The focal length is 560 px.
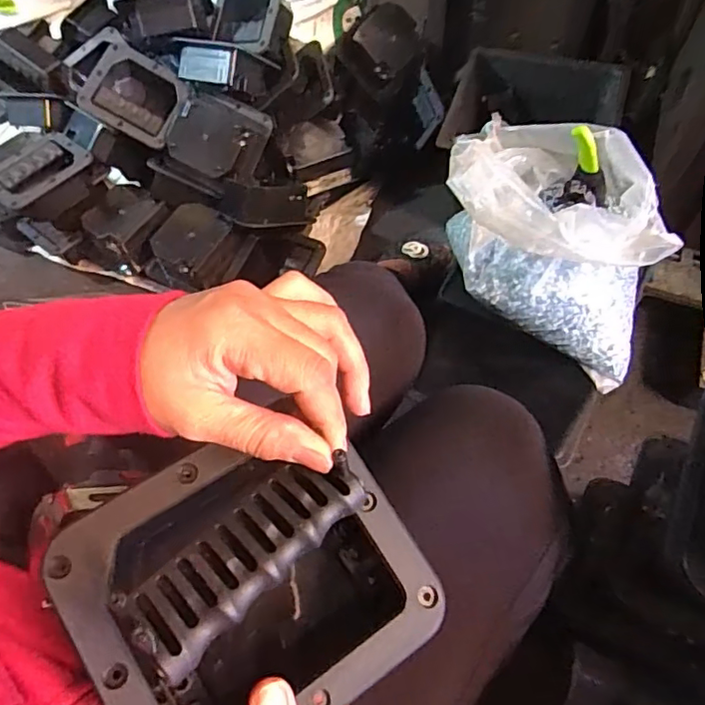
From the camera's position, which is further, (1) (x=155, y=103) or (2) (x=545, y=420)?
(1) (x=155, y=103)

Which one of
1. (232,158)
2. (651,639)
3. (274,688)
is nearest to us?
(274,688)

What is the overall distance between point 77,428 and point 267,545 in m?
0.113

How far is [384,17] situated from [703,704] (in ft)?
3.650

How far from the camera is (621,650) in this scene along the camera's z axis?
57.7 centimetres

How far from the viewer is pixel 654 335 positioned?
896 mm

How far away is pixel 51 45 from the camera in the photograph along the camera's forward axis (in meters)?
1.208

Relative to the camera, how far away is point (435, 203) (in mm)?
1034

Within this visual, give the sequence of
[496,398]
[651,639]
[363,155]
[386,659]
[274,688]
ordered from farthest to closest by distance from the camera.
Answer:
1. [363,155]
2. [651,639]
3. [496,398]
4. [386,659]
5. [274,688]

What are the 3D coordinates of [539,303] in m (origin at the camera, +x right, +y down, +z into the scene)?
(0.182, -0.048, 0.542)

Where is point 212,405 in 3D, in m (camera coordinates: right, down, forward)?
(-0.060, 0.023, 0.239)

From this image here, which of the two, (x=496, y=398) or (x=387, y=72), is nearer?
(x=496, y=398)

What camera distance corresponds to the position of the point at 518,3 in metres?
0.965

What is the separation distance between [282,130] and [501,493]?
2.822ft

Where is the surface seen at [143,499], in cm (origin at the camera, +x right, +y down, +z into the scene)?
(-9.9, 6.9, 26.3)

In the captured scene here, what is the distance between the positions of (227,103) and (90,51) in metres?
0.393

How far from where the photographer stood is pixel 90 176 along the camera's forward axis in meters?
0.949

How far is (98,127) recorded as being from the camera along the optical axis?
921 millimetres

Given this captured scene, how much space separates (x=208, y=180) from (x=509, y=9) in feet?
1.996

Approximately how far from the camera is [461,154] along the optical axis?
0.572 metres

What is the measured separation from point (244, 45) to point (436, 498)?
2.748ft

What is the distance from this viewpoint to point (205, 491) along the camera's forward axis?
0.268 metres

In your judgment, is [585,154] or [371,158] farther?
[371,158]
